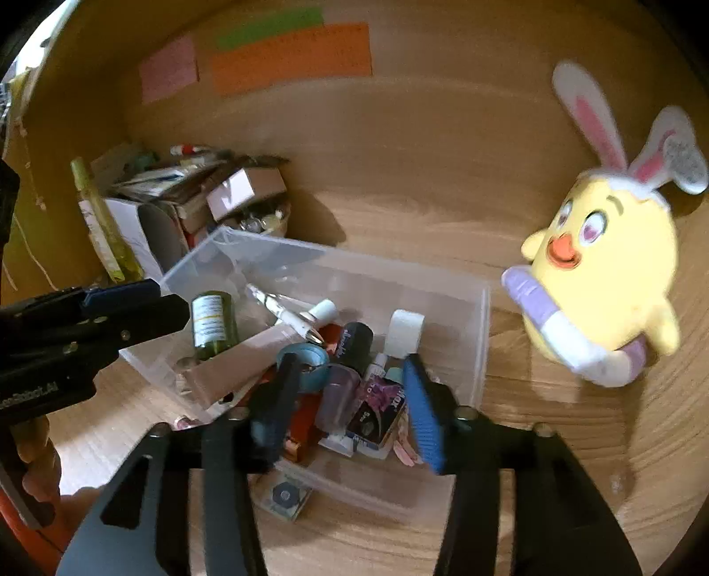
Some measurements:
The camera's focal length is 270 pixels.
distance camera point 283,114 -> 266 millimetres.
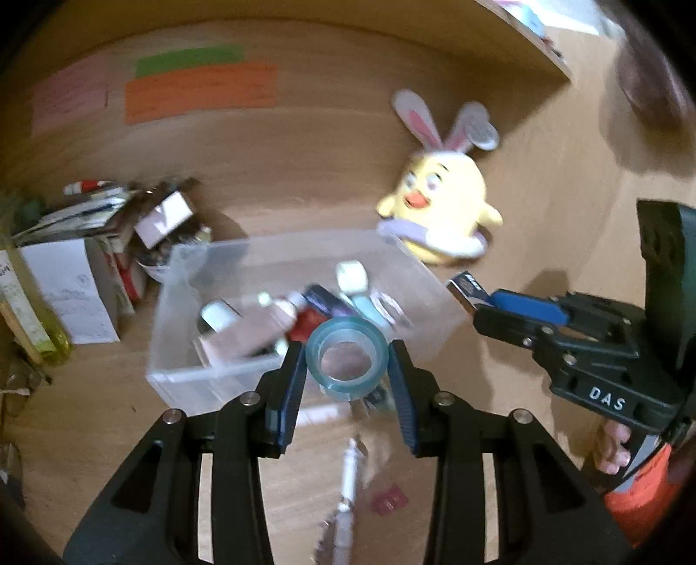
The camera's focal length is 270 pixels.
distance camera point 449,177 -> 332 millimetres.
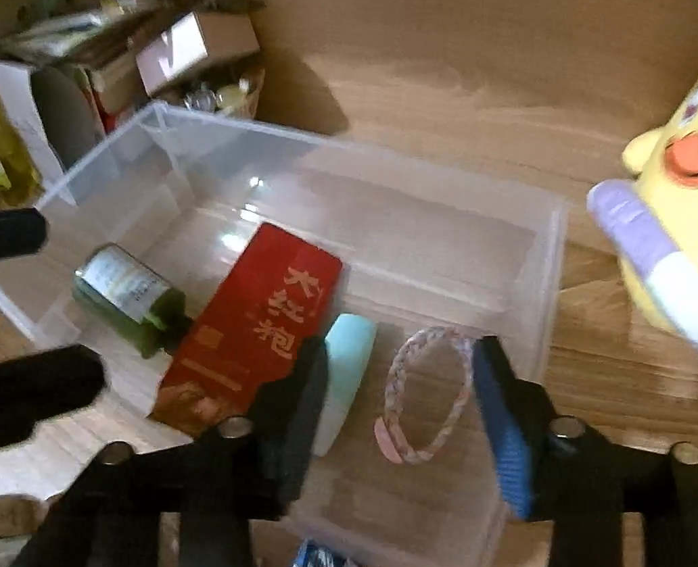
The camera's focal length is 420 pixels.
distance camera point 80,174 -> 204 millimetres.
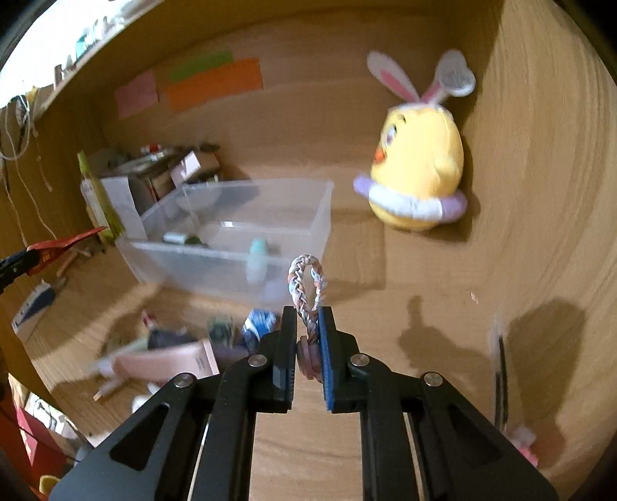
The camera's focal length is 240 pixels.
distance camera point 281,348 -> 86 millimetres.
